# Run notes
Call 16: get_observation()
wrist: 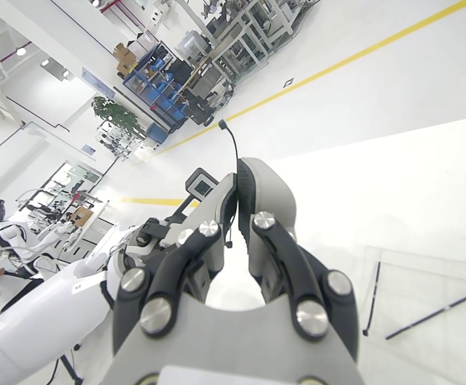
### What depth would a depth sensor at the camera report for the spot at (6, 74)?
476 centimeters

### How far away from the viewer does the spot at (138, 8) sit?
509 centimeters

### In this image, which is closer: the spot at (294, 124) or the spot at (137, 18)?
The spot at (294, 124)

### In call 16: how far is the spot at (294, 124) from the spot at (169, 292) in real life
196 centimeters

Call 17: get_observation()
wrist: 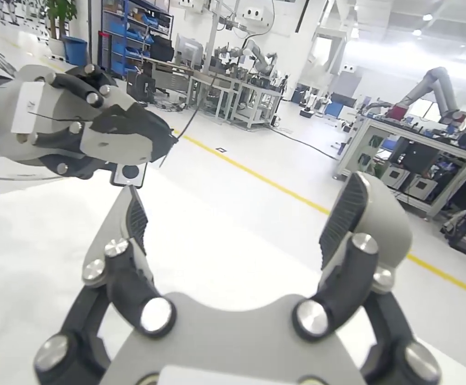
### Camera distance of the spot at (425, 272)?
173 centimeters

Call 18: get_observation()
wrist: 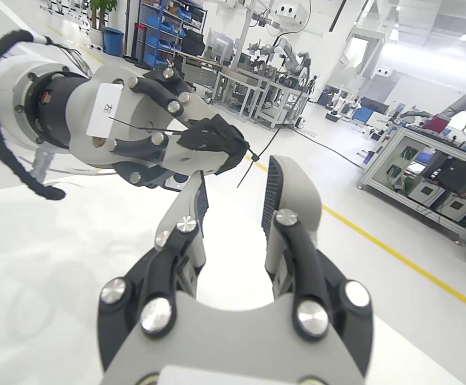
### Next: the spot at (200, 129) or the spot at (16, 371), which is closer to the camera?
The spot at (200, 129)

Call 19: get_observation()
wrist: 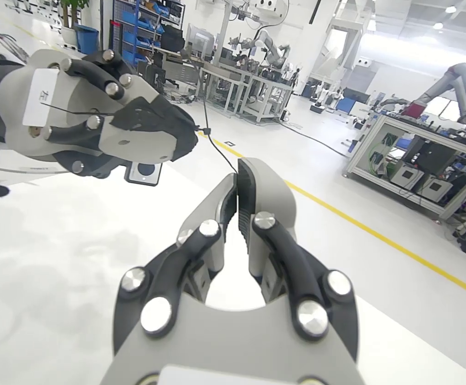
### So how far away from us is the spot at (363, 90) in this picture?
526 centimeters

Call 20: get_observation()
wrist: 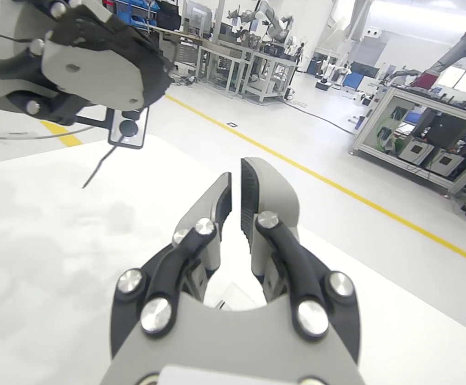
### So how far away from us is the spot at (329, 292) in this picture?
7 centimeters

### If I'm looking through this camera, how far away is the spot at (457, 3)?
381 centimeters

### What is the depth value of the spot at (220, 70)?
368 centimeters

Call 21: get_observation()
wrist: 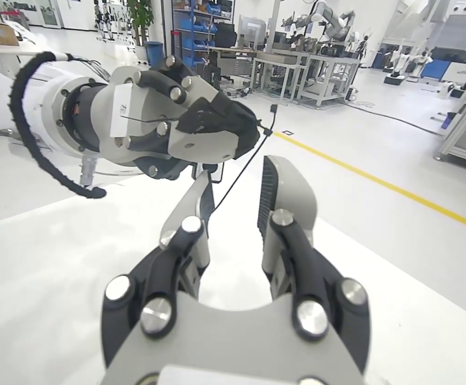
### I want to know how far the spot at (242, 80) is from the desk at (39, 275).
435 centimeters

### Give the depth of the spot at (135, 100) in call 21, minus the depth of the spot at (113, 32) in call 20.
5 centimeters

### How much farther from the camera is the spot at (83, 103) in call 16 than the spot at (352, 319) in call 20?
552 centimeters

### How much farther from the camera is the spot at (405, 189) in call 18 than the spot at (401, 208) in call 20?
65 centimeters

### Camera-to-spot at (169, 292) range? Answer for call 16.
7 centimeters

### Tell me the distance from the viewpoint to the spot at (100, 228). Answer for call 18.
35 centimeters

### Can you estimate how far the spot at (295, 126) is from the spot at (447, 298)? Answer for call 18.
362 centimeters

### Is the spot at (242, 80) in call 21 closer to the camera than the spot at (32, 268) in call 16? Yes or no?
No

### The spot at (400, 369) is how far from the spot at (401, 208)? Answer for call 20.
222 centimeters

